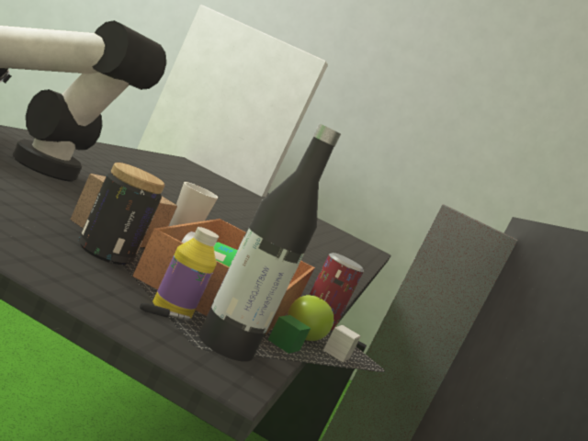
1. What is the distance between the camera and the block near (288, 333)?
86.6 cm
2. Next, the distance between the jar near (121, 214) and the block near (288, 333).
28.6 cm
3. What's the camera's distance to the bottle near (188, 274)?
79.0 cm
4. The jar near (121, 214) or point (61, 209), farther from camera?
point (61, 209)
5. I'm trying to figure out if point (573, 373) or point (152, 145) is closer to the camera. Which?
point (573, 373)
6. In this picture, how far from the camera is point (477, 310)?
209.4 cm
7. is point (325, 236) more distant from the lens than point (49, 42)
Answer yes or no.
yes
8. Check: point (429, 334) nearer than 90 cm to camera? Answer yes or no.
no
